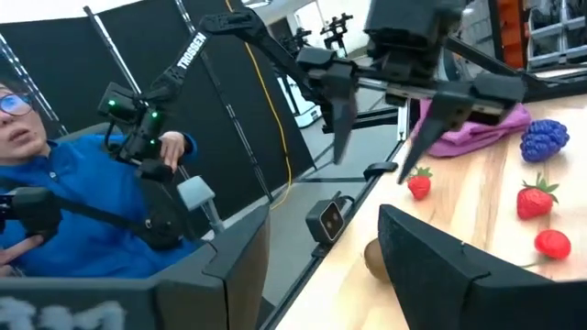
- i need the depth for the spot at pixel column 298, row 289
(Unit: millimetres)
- 367 mm
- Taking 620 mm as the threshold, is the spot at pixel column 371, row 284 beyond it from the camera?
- No
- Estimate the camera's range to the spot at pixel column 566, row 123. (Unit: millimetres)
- 461 mm
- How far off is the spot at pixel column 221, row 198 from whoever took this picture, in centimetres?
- 249.3 cm
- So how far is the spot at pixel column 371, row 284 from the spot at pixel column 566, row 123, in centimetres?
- 41.6 cm
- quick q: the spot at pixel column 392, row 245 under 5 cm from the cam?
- No
